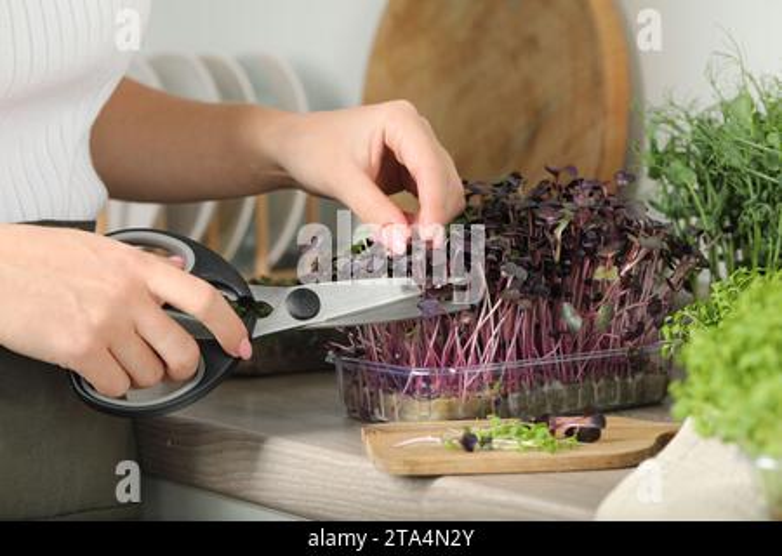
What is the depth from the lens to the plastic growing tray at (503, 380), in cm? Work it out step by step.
Edge pixels: (340, 389), (668, 380)
Real size across the line of sight ≈ 25.1 cm
Size in the image = √((668 − 340)² + (389 − 380)²) = 328 px
Focal length ≈ 1440 px
Distance from the camera = focal length × real size ÷ size in the image = 1440 × 25.1 ÷ 328 = 110.2 cm
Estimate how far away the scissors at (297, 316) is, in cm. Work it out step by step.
Edge pixels: (110, 237), (463, 237)
Real size across the line of sight ≈ 25.5 cm
Size in the image = 463 − 110 = 353 px
Distance from the camera = focal length × real size ÷ size in the image = 1440 × 25.5 ÷ 353 = 104.0 cm
